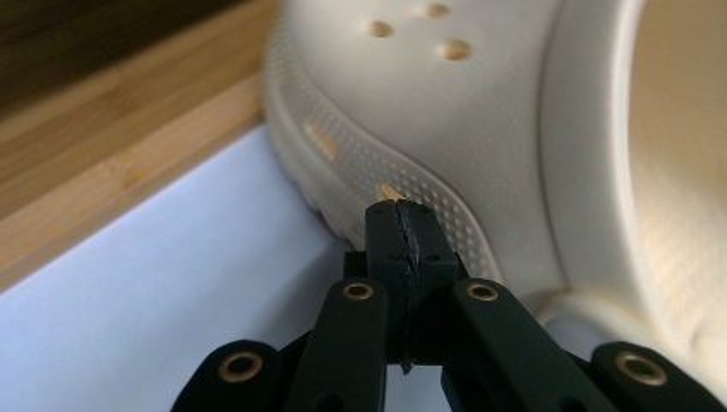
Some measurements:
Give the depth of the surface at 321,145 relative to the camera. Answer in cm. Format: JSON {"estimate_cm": 12.7}
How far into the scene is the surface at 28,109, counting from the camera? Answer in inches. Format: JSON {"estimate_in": 6.6}
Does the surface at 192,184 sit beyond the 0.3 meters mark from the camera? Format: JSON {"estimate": false}
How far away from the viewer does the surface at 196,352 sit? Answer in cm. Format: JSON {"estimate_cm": 12.5}
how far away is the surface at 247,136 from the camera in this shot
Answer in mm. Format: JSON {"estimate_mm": 169}
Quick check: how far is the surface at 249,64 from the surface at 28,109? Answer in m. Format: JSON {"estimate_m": 0.100}
